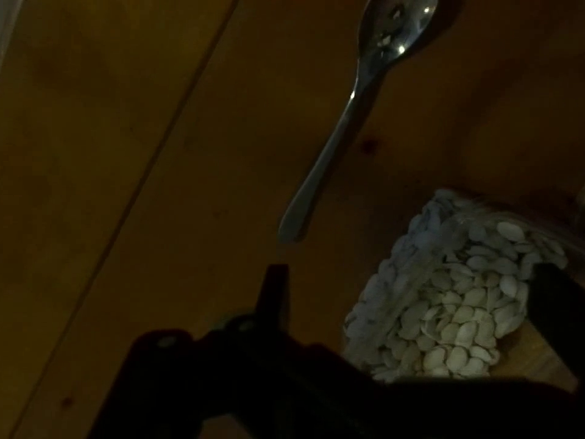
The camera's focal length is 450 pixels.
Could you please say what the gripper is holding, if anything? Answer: It doesn't appear to be holding anything.
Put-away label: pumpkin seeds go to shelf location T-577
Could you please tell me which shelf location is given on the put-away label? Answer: The shelf location given is T-577.
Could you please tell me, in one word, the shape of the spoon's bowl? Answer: Oval
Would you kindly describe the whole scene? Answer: A metal spoon lies on a brown wooden surface in dim light. To the lower right is a clear container or bag full of pale seeds, and dark gripper parts show along the bottom and right of the view.
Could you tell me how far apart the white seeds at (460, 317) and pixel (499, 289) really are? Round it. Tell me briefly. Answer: About 3 cm.
